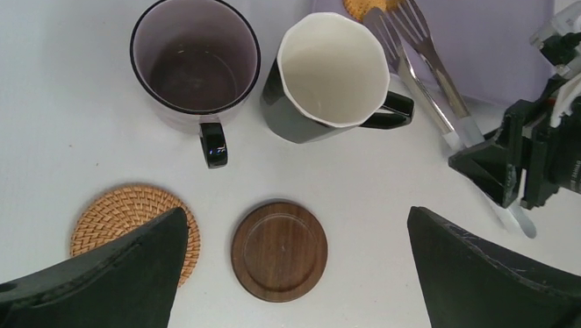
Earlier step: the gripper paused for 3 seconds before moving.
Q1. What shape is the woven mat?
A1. The woven mat is round.

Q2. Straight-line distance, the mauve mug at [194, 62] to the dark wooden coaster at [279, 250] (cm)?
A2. About 18.6 centimetres.

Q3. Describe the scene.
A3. Two mugs with black handles sit on a white surface, with a woven mat and a dark wooden coaster below them. A pale purple tray and some cutlery are at the upper right. Dark gripper fingers show at the bottom, and another black robotic gripper reaches in from the right.

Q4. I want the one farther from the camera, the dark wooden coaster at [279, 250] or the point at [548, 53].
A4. The dark wooden coaster at [279, 250] is further.

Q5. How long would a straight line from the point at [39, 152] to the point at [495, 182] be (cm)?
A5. It comes to 39.6 centimetres.

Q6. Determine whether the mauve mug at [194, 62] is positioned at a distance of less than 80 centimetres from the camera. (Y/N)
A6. Y

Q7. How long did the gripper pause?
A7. The gripper paused for 3 seconds.

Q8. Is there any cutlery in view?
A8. Yes, there is.

